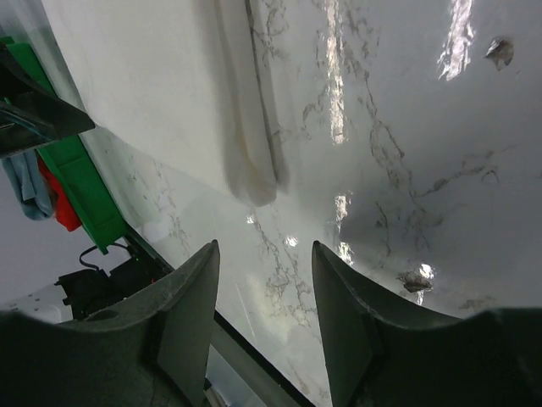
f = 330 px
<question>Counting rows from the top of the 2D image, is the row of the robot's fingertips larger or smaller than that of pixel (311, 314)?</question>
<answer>The row number is smaller for the robot's fingertips.</answer>
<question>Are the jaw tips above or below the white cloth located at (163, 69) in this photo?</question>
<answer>The jaw tips appear below the white cloth located at (163, 69) in the photo.</answer>
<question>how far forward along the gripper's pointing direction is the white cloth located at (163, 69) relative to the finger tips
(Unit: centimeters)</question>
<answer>6.4 cm or so.</answer>
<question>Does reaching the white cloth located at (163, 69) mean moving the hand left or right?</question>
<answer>Left.</answer>
